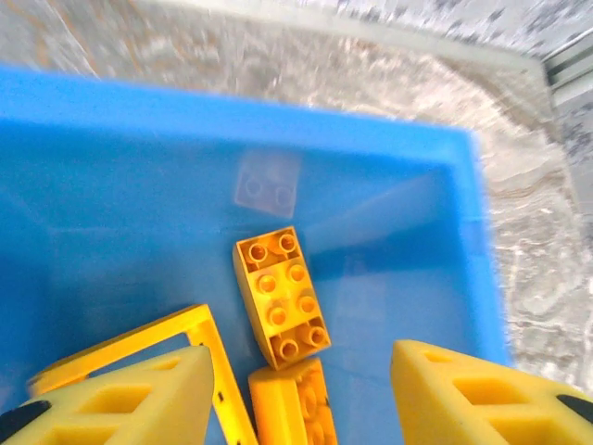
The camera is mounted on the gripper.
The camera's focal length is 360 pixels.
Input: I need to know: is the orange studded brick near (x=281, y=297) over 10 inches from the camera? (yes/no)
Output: no
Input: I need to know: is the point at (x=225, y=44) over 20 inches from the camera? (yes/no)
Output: no
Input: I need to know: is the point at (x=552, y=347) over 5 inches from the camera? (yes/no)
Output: yes
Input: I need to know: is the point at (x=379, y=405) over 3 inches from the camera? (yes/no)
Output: yes
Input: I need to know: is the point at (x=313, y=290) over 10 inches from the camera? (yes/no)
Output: no
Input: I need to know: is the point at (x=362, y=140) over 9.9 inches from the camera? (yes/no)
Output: no
